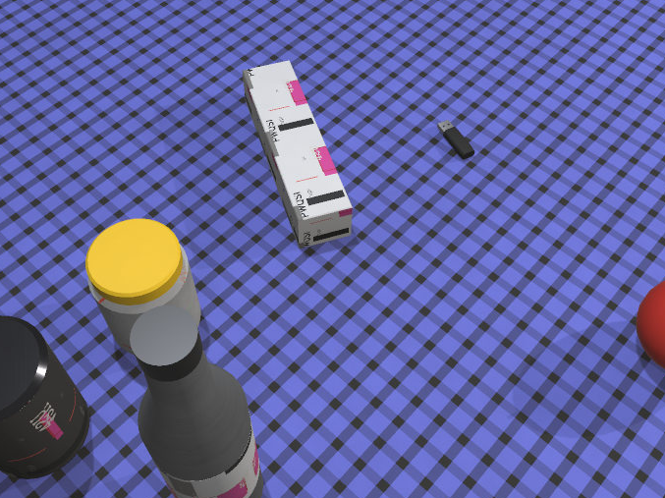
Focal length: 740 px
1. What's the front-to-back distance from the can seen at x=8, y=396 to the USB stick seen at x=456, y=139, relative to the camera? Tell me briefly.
Around 25.4 centimeters, I think.
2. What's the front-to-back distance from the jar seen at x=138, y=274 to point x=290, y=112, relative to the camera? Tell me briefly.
Around 16.1 centimeters, I think.
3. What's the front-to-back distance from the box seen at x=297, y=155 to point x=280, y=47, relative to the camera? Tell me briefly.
Around 13.8 centimeters, I think.
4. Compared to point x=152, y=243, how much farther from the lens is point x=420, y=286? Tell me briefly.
My estimate is 9.5 centimeters.
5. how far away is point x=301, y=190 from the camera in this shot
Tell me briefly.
It's 61.4 centimeters away.
